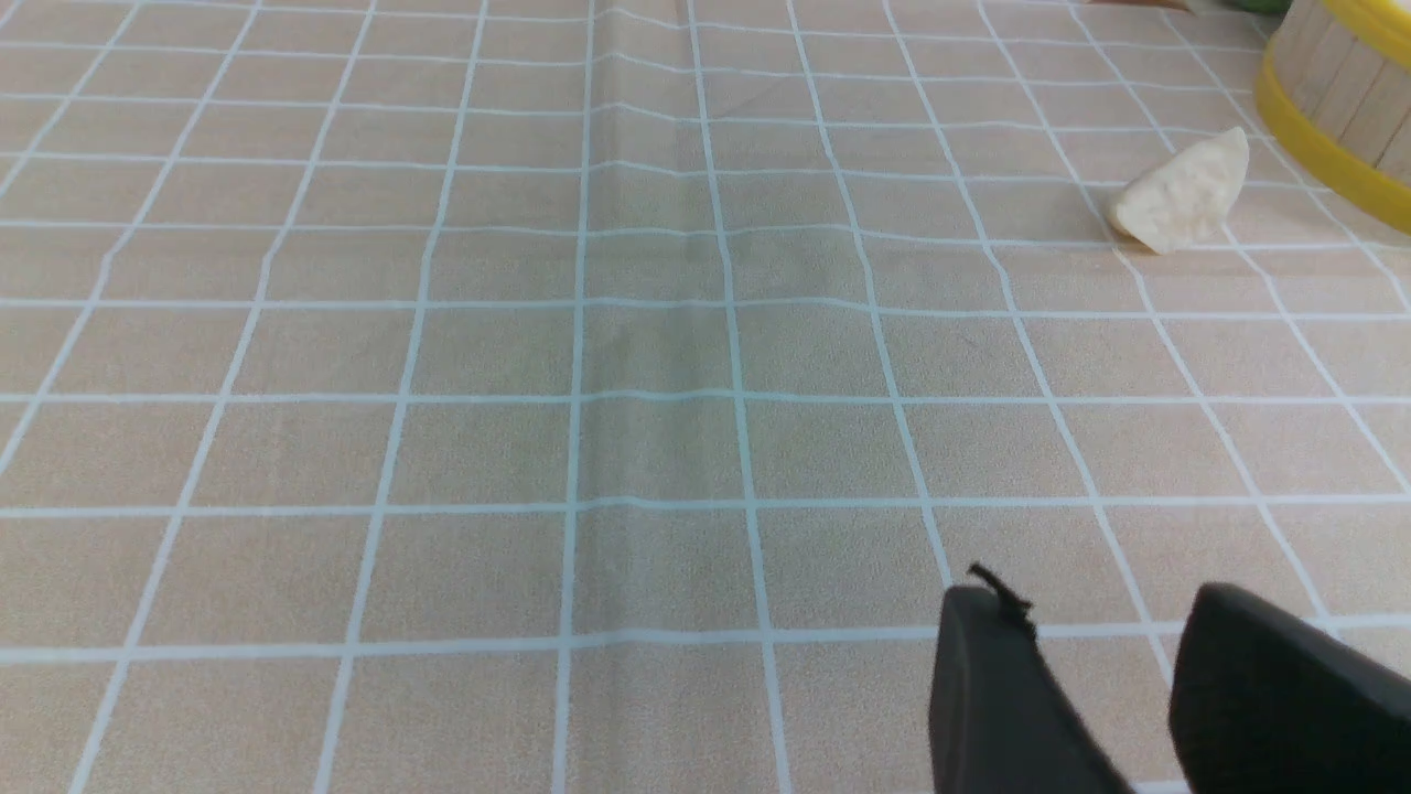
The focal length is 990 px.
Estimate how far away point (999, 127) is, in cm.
41.2
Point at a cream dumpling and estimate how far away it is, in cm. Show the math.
Location: (1183, 196)
Edge pixels: (1127, 234), (1248, 162)
Size in the image = √((1248 - 1127)² + (234 - 162)²) = 141 px
Physical size ≈ 5.4 cm
Distance from the camera = focal length × physical size / size in the image = 990 × 5.4 / 141 = 37.9 cm
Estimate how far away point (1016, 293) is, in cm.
33.5
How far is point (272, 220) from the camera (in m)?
0.331
